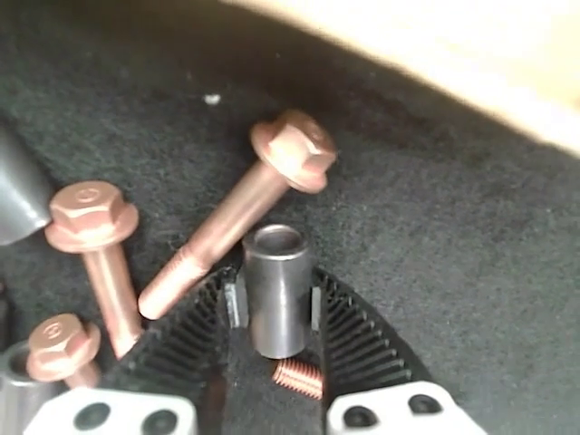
the dark sleeve len (cm) = 4.0
required jaw opening for the dark sleeve (cm) = 1.8
the dark sleeve distance from viewpoint (cm) = 11.4
